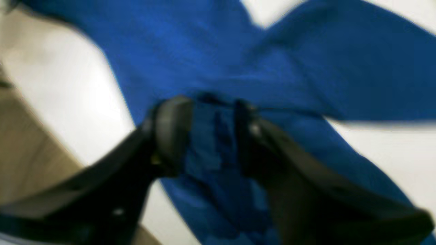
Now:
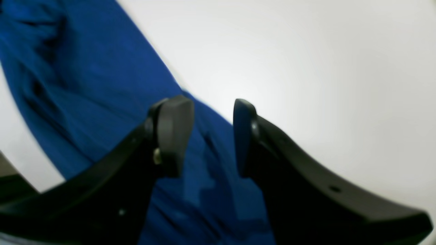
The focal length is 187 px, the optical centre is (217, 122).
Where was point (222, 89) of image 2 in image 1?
[391, 142]
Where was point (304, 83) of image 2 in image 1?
out of view
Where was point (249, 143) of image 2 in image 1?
on the gripper
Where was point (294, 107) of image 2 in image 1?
out of view
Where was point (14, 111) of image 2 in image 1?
hidden
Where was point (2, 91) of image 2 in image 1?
[123, 124]
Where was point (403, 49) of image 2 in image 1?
out of view
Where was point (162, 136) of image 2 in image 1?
on the gripper
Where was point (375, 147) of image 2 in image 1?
out of view
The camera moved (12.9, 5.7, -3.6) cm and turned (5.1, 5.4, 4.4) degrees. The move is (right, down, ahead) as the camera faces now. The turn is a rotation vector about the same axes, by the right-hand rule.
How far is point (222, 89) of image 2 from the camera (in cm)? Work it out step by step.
Match in image 1: (391, 142)
Lens distortion: small
Corrected for the turn = (391, 142) rotated by (-5.1, -5.4, -4.4) degrees = (364, 145)
Shift in x = 364 - 222 = 142 px
Pixels from centre = 364 - 217 = 147 px
Depth = (focal length * move right - pixels from centre * move ahead) / shift = (187 * 12.9 - 147 * (-3.6)) / 142 = (2412.3 - (-529.2)) / 142 = 2941.5 / 142 = 20.7 cm
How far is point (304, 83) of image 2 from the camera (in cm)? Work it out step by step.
Match in image 1: out of view, so can't triangulate
Depth ≈ 21.2 cm
